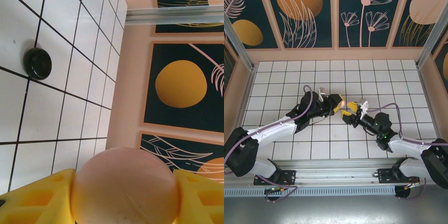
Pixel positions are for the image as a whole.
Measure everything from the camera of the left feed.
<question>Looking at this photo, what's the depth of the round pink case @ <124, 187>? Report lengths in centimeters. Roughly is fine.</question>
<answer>7</answer>
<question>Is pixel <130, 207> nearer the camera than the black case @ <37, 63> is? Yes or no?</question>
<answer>yes</answer>
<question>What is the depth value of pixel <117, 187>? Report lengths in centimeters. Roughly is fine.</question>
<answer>7</answer>
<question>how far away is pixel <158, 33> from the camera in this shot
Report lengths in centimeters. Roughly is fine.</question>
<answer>71</answer>
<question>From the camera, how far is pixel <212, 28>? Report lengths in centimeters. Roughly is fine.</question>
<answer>65</answer>
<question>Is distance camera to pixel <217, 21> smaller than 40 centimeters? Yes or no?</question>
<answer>no</answer>
